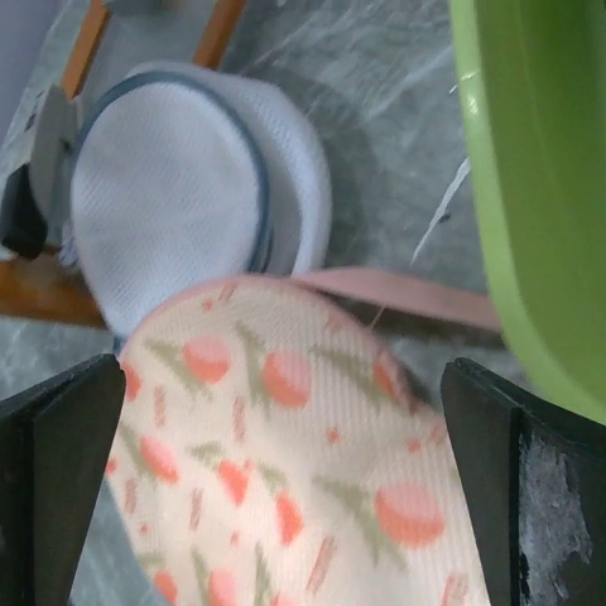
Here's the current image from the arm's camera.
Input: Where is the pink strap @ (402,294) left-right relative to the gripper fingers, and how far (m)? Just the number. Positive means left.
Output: -0.050
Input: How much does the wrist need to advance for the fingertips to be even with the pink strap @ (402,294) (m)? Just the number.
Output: 0.079
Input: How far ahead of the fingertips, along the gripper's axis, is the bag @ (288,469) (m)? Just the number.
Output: 0.012
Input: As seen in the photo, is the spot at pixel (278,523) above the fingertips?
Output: no
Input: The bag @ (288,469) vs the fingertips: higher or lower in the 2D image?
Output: lower
